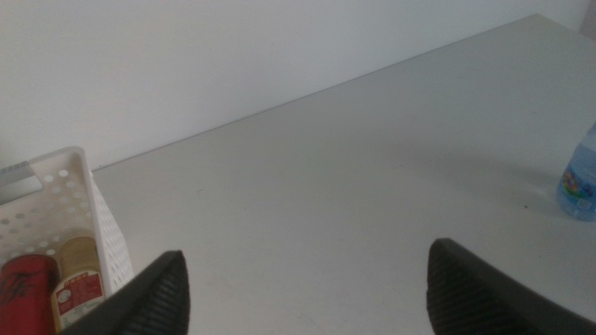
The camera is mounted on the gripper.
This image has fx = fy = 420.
Question: What depth does the camera see the surface at x=313, y=190 at?
Answer: 22 inches

Question: depth of the surface at x=103, y=27
Answer: 20 inches

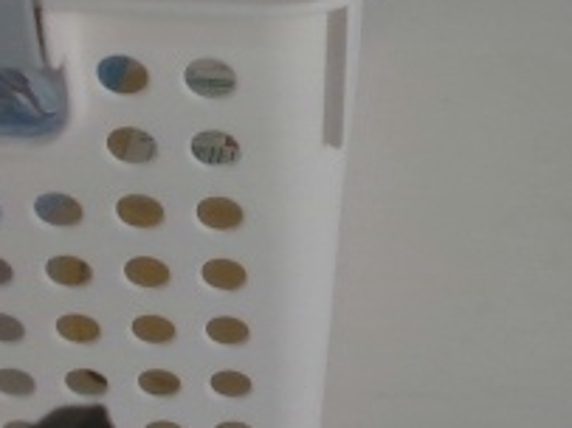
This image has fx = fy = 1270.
Question: What depth does the camera see the surface at x=356, y=252 at?
Answer: 16 inches

Question: depth of the surface at x=364, y=159
Answer: 17 inches

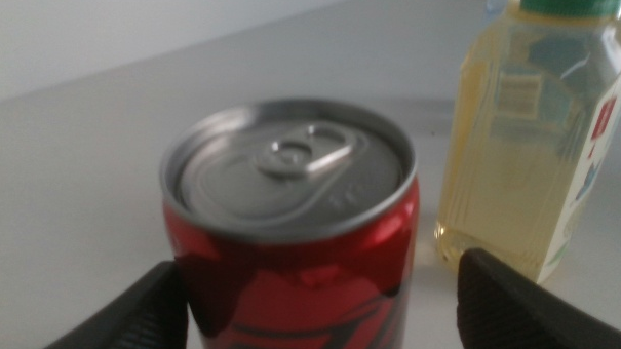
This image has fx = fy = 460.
Question: What depth does the camera see the surface at x=334, y=306 at?
Answer: 4 inches

Question: depth of the surface at x=102, y=119
Answer: 17 inches

